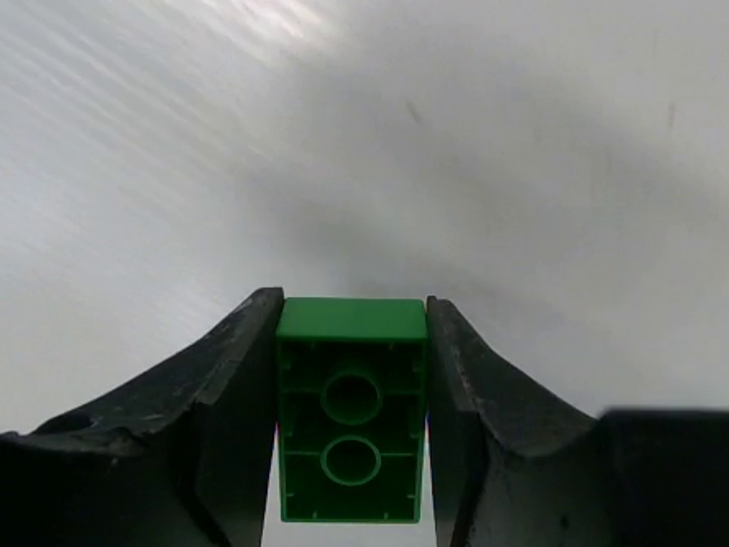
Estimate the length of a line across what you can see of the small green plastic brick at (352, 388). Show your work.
Real size ~ 5.1 cm
Endpoints: (352, 299), (352, 521)
Size in the image = 521 - 299 = 222 px
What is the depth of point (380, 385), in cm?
13.2
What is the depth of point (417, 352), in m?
0.13
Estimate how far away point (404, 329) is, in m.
0.13
